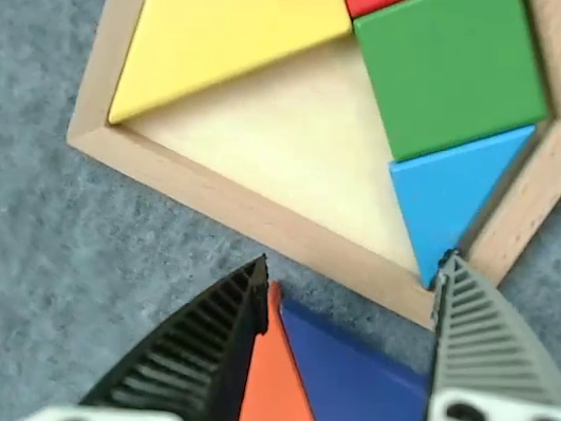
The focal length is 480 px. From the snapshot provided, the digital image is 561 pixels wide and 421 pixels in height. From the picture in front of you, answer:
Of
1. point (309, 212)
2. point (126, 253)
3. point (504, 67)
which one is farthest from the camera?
point (126, 253)

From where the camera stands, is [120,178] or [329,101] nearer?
[329,101]

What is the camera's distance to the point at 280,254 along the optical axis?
139mm

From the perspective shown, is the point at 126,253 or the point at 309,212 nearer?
the point at 309,212

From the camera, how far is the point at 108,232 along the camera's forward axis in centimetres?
14.9

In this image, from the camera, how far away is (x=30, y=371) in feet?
0.561

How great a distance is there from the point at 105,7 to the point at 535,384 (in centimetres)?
12.4

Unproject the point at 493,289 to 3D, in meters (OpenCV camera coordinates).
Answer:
(0.045, 0.017, 0.099)

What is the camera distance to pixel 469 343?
0.286 ft

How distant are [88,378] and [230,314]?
3.38 inches

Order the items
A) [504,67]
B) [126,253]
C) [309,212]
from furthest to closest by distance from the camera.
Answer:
[126,253] → [309,212] → [504,67]

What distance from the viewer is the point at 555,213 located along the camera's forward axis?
0.388 feet

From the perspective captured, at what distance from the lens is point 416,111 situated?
109 millimetres

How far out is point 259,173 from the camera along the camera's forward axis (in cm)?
12.9

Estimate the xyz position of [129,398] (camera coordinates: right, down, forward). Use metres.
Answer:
(-0.026, 0.032, 0.082)

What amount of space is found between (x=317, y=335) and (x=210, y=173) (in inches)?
2.11

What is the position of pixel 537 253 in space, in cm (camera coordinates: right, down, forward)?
(6.6, 1.1, 12.2)

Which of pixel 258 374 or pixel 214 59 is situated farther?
pixel 258 374

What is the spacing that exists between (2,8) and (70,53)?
0.023 meters

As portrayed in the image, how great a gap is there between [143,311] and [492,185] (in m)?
0.109

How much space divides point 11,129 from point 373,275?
115 mm

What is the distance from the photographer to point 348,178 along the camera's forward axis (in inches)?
4.92

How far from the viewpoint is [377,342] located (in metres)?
0.138
